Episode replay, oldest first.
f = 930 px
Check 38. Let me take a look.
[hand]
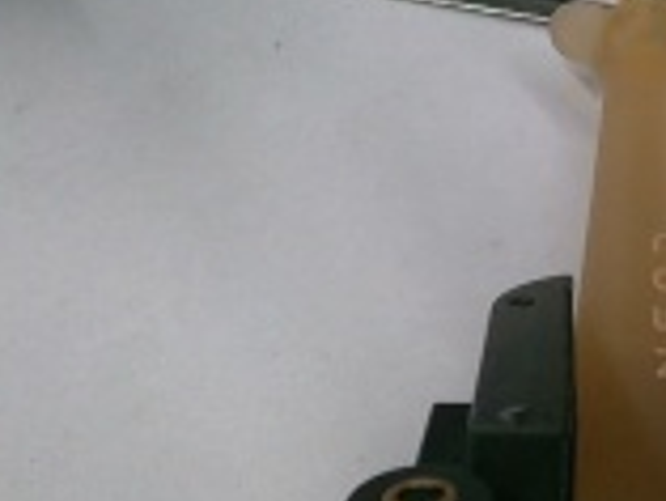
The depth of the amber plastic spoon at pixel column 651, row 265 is 8.5 cm.
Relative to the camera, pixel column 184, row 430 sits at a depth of 12.1 cm.
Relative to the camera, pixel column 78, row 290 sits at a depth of 13.5 cm.
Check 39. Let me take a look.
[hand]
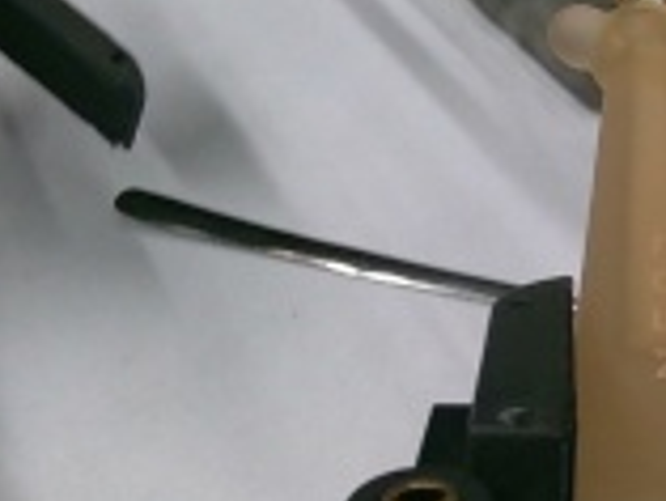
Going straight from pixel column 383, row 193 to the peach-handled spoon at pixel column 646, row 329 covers 16.6 cm.
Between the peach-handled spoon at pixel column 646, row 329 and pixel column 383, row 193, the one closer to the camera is the peach-handled spoon at pixel column 646, row 329.
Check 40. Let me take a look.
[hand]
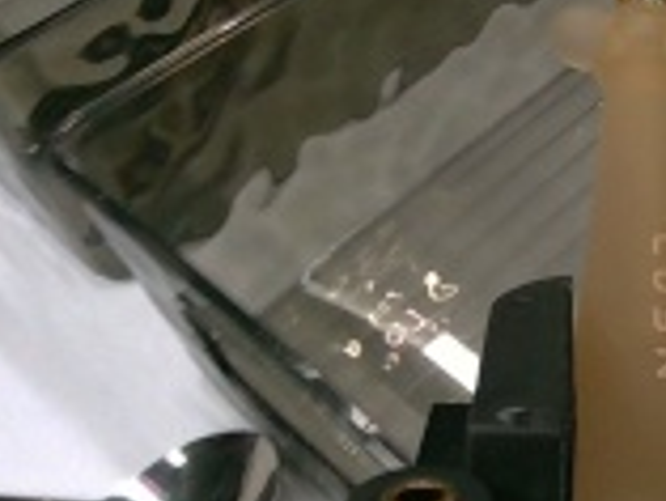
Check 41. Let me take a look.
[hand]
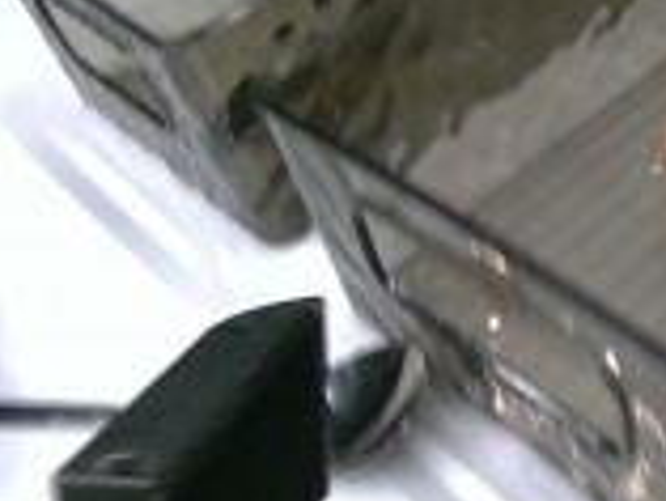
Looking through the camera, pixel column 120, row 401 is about 28.0 cm away.
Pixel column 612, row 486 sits 18.6 cm from the camera.
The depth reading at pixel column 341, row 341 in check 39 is 21.9 cm.
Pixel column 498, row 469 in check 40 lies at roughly 6.7 cm from the camera.
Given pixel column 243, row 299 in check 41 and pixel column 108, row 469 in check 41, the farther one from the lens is pixel column 243, row 299 in check 41.
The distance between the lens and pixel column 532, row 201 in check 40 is 25.1 cm.
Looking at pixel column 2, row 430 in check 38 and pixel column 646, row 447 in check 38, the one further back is pixel column 2, row 430 in check 38.
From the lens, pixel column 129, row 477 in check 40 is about 22.9 cm away.
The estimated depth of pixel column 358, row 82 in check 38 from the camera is 14.5 cm.
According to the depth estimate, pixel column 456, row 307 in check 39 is 21.7 cm from the camera.
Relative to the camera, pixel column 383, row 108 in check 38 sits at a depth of 14.1 cm.
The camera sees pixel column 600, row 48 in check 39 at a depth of 12.6 cm.
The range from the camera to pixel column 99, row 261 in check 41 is 33.1 cm.
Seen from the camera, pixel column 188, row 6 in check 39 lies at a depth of 32.2 cm.
